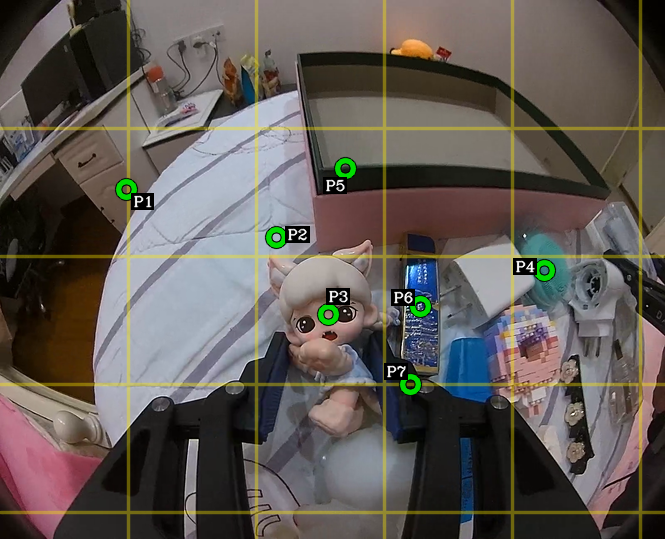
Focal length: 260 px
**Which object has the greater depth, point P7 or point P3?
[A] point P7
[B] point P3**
B

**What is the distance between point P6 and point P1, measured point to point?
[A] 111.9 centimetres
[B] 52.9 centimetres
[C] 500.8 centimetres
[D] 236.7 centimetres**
A

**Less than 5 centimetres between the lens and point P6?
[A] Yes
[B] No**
B

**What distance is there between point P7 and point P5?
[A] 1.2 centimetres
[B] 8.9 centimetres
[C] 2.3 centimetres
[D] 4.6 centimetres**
B

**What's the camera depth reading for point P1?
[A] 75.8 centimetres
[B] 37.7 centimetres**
A

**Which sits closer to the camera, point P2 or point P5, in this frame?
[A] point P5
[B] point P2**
A

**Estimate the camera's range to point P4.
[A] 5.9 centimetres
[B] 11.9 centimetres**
B

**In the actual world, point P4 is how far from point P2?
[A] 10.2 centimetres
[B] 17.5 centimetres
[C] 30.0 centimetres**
B

